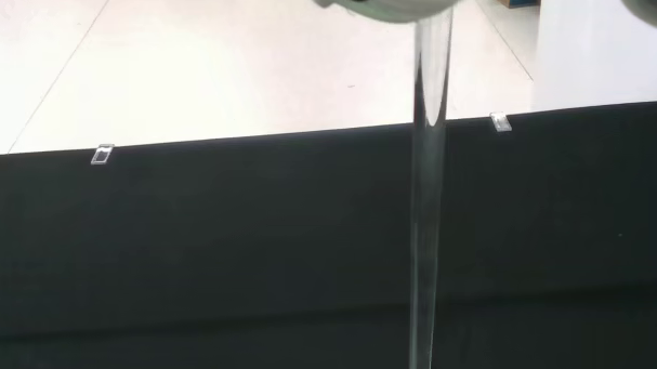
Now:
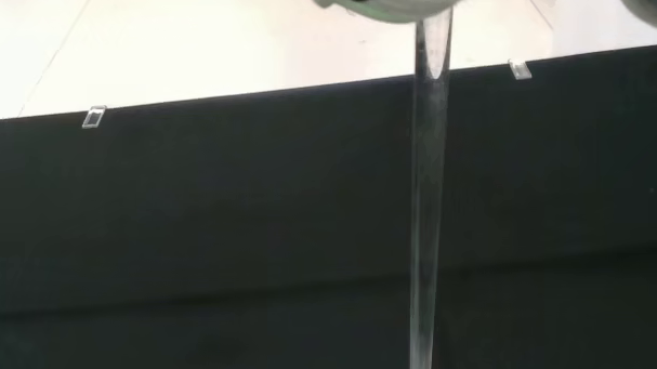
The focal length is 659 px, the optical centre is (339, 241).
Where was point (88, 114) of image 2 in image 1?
[96, 151]
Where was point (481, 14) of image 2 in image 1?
[464, 65]
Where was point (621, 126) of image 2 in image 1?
[593, 176]
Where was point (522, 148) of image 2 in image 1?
[502, 194]
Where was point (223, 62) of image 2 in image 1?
[215, 102]
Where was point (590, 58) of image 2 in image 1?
[565, 114]
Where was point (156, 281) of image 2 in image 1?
[163, 309]
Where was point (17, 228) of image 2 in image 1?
[30, 257]
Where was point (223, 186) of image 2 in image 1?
[226, 222]
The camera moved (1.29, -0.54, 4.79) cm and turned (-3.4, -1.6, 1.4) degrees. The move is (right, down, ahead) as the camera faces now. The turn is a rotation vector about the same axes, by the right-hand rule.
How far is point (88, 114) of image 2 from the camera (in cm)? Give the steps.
In image 1: (96, 151)
Lens distortion: small
Corrected for the turn = (96, 151) rotated by (3.4, 1.6, -1.4) degrees = (112, 118)
Disparity in x = 112 - 88 = 24 px
Pixels from centre = 112 - 339 = -227 px
Depth = (focal length * move right - pixels from centre * move ahead) / disparity = (659 * 1.29 - (-227) * 4.79) / 24 = (850.11 - (-1087.33)) / 24 = 1937.44 / 24 = 80.7 cm
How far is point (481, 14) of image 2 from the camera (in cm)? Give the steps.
In image 1: (464, 65)
Lens distortion: small
Corrected for the turn = (464, 65) rotated by (3.4, 1.6, -1.4) degrees = (481, 18)
Disparity in y = 18 - 14 = 4 px, too small to triangulate
Estimated depth: about 285.4 cm
